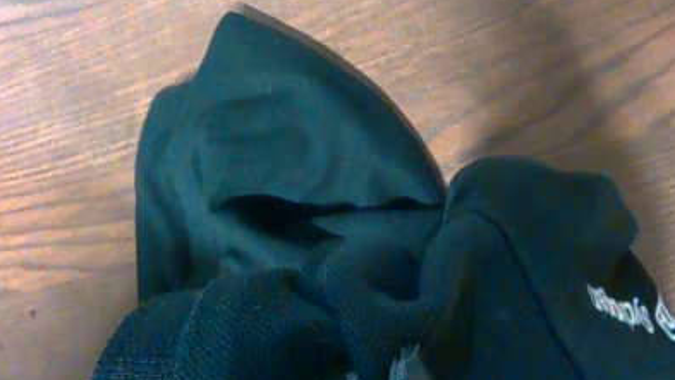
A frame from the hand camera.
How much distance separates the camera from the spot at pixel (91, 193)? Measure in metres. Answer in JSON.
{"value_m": 0.422}
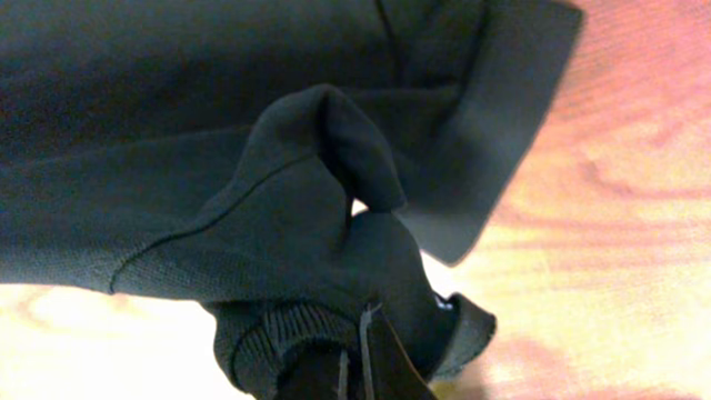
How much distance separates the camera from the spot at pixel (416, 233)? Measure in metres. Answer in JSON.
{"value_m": 0.282}
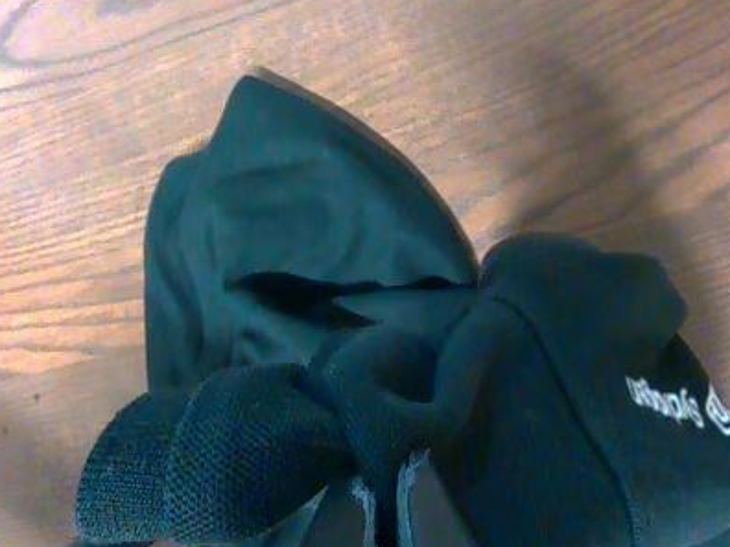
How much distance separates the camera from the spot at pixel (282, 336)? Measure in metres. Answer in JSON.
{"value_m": 0.356}
